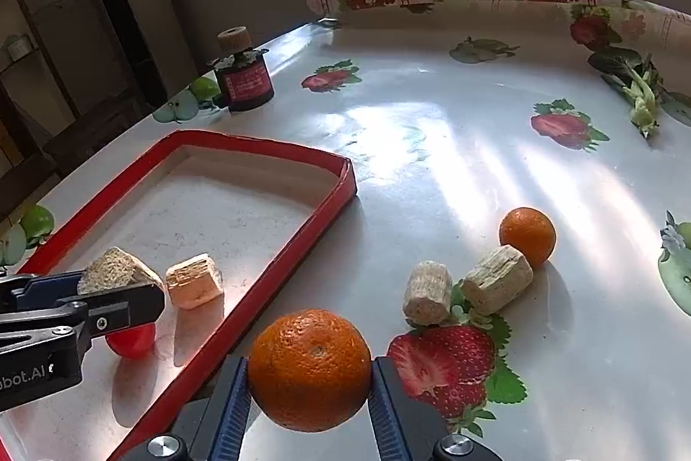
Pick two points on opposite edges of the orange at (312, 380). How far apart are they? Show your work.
Actual span ≈ 3.5 cm
Edge pixels: (293, 313), (327, 430)
Apparent span = sqrt((327 - 293)^2 + (430 - 313)^2) = 122 px
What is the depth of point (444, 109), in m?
0.357
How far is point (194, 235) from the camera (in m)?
0.307
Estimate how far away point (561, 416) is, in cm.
16.2
